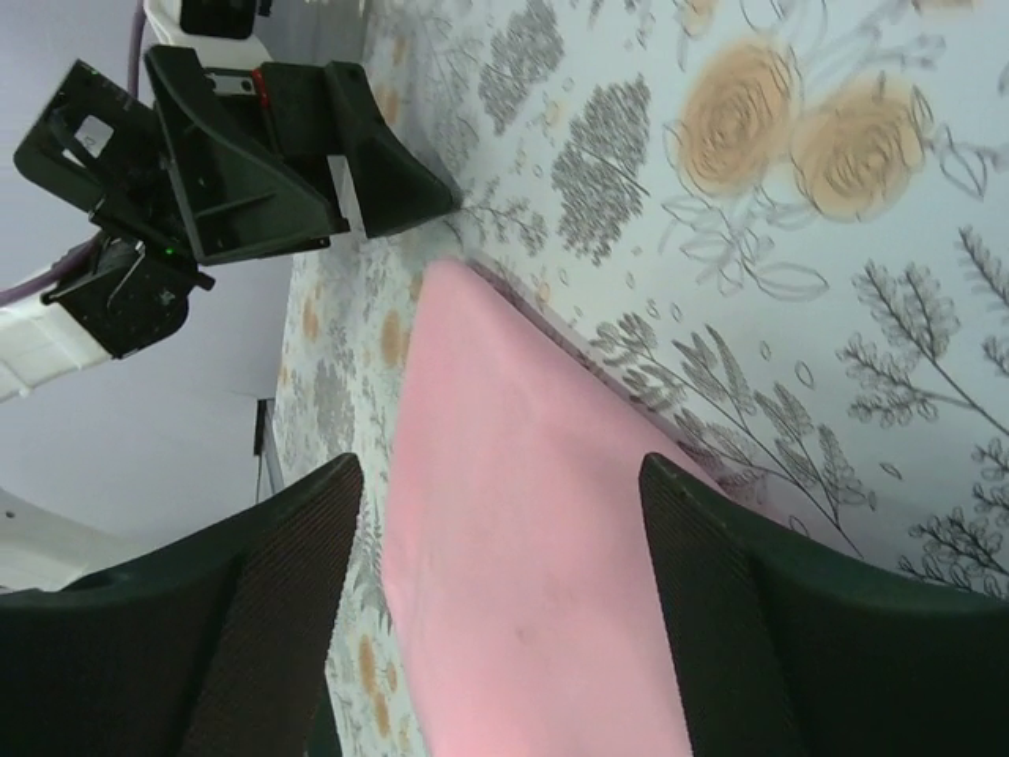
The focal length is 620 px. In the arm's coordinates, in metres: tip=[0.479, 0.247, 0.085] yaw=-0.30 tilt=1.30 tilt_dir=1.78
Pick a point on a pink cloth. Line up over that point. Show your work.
Pink cloth: at (521, 579)
Where the gripper would land: (692, 465)
Gap right in the picture ≈ -0.069 m
Gap up in the picture ≈ -0.041 m
Picture right, in the arm's axes = (cos(yaw), sin(yaw)) = (cos(-0.30), sin(-0.30)) = (0.955, -0.296)
Picture up, in the arm's axes = (-sin(yaw), cos(yaw)) = (0.296, 0.955)
Move = gap right × picture right + gap up × picture up = -0.069 × (0.955, -0.296) + (-0.041) × (0.296, 0.955) = (-0.078, -0.019) m
Goal = tip + move = (0.479, 0.247) + (-0.078, -0.019) = (0.401, 0.228) m
Length of the move = √((-0.078)² + (-0.019)²) = 0.080 m
Lined up already (within 0.02 m)? 0.080 ≥ 0.02, so no
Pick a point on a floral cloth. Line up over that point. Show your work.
Floral cloth: at (741, 197)
Where the gripper would land: (692, 465)
Gap right in the picture ≈ 0.025 m
Gap up in the picture ≈ 0.073 m
Picture right, in the arm's axes = (cos(yaw), sin(yaw)) = (cos(-0.30), sin(-0.30)) = (0.955, -0.296)
Picture up, in the arm's axes = (-sin(yaw), cos(yaw)) = (0.296, 0.955)
Move = gap right × picture right + gap up × picture up = 0.025 × (0.955, -0.296) + 0.073 × (0.296, 0.955) = (0.045, 0.062) m
Goal = tip + move = (0.479, 0.247) + (0.045, 0.062) = (0.524, 0.309) m
Length of the move = √(0.045² + 0.062²) = 0.077 m
Lined up already (within 0.02 m)? 0.077 ≥ 0.02, so no
